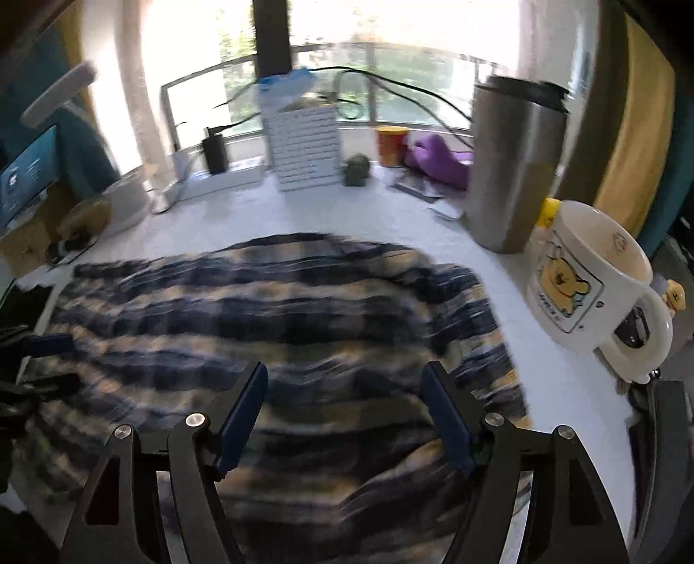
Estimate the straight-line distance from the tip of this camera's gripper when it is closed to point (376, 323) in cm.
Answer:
3.0

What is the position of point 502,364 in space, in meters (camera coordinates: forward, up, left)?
(0.107, -0.032, -0.074)

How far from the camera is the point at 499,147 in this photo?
0.165 metres

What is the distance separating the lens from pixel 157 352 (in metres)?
0.152

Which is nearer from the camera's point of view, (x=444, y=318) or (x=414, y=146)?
(x=444, y=318)

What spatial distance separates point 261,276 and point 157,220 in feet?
1.045

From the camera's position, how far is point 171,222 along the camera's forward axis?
33.1cm

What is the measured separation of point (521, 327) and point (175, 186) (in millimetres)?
528

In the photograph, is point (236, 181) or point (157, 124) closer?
point (236, 181)

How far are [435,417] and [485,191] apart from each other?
0.662ft

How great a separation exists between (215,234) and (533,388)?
0.349 metres

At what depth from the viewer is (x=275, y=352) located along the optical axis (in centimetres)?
14.3

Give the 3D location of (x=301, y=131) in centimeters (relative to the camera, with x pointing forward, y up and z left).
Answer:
(29.2, 21.1, 5.5)

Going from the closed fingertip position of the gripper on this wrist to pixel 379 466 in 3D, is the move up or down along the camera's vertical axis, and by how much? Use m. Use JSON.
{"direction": "down", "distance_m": 0.041}

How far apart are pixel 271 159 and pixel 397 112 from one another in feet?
6.176

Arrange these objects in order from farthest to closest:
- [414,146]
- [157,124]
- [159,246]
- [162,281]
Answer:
[157,124] > [414,146] > [159,246] > [162,281]

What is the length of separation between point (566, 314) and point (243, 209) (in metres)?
0.370

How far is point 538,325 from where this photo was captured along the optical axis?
170mm

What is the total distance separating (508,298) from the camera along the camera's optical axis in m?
0.192

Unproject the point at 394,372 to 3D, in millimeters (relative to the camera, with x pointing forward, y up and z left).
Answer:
(129, -38, -25)

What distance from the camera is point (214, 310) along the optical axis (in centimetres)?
16.4

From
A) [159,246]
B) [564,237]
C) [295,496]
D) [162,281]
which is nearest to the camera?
[295,496]

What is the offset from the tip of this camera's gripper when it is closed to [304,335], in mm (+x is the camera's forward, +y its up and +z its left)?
(18, 15, 24)

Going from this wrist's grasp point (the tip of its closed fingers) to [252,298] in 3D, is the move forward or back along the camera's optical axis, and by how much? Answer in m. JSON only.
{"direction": "forward", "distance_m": 0.038}

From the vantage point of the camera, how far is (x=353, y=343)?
139mm

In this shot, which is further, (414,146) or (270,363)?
(414,146)

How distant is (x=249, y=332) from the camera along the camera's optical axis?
0.152 metres
